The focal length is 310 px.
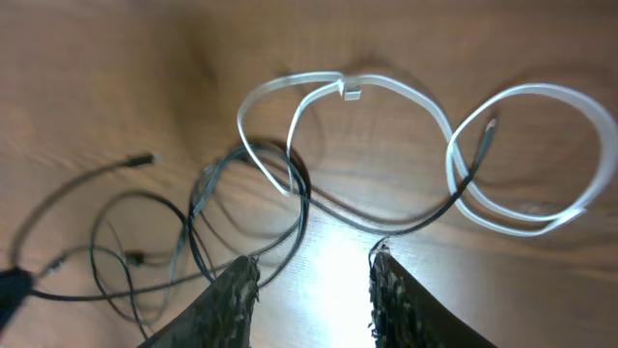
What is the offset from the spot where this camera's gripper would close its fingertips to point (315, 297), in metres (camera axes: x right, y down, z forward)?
(0.010, 0.102, 0.249)

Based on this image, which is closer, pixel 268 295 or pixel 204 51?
pixel 204 51

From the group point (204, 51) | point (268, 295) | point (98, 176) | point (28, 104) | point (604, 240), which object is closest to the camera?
point (604, 240)

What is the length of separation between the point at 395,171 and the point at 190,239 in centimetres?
27.0

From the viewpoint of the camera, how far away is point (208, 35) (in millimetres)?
331

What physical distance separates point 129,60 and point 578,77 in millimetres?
445

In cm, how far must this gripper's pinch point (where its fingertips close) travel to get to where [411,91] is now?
21.8

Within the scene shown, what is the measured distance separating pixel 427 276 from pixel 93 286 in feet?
1.696

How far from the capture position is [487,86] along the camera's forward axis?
243 millimetres

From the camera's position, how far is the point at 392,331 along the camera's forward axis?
0.090 metres

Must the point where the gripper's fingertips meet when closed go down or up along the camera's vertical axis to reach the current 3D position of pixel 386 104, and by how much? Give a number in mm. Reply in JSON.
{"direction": "up", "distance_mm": 94}

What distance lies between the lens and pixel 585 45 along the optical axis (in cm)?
21.6

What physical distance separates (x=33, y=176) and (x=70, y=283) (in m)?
0.191

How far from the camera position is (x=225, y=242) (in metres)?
0.378

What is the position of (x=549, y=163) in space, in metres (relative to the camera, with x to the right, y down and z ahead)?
(0.186, -0.007, 0.237)

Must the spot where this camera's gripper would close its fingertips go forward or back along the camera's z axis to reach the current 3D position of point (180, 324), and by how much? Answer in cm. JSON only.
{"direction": "back", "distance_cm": 2.7}

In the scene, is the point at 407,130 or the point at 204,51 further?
the point at 204,51

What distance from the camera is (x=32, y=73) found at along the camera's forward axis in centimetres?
45.9

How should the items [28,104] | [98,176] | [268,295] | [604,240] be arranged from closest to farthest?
[604,240] → [268,295] → [98,176] → [28,104]

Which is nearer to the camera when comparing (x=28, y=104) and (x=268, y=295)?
(x=268, y=295)

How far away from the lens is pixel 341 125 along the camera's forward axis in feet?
0.966

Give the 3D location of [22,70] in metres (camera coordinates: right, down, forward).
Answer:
(-0.425, -0.153, 0.466)

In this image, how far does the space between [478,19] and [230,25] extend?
22.6 centimetres

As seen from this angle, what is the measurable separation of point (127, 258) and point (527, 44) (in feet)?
1.744

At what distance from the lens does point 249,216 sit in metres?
0.357

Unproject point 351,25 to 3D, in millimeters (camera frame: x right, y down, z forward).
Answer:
(39, -128, 273)

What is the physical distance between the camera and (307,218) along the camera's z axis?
328 mm
